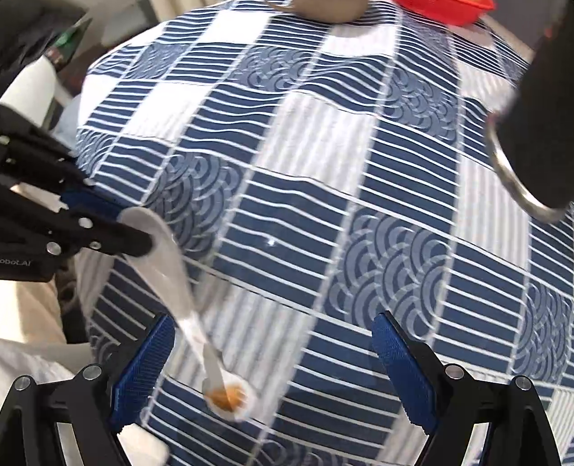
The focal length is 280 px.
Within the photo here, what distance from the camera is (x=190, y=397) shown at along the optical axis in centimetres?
14.2

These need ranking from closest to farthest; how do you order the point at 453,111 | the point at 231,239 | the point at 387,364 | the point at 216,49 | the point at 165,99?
the point at 387,364, the point at 231,239, the point at 453,111, the point at 165,99, the point at 216,49

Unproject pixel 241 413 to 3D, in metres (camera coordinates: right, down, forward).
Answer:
(-0.025, 0.107, 0.137)

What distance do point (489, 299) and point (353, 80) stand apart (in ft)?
0.663

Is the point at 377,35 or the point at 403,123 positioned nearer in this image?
the point at 403,123

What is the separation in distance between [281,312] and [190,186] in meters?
0.108

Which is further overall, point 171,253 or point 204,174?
point 204,174

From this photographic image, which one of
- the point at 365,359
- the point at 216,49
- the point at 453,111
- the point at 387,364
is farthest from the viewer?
the point at 216,49

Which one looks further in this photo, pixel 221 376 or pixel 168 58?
pixel 168 58

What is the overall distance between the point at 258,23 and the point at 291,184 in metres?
0.228

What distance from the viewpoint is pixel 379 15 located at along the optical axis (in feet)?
0.782

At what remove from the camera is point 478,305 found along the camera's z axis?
0.145m

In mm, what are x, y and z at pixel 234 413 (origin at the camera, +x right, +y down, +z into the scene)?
(-30, 107, 138)

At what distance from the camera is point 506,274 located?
5.87 inches

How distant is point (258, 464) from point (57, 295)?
0.945 m

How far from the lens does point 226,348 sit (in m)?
0.151

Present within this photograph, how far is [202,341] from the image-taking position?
0.503ft

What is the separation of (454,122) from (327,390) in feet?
0.738

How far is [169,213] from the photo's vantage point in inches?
7.21

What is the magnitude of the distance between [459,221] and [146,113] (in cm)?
27.7

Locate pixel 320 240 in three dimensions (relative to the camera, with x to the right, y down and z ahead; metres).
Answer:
(0.020, 0.004, 0.169)

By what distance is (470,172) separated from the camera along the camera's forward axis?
17.6 cm

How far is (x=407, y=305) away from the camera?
151mm
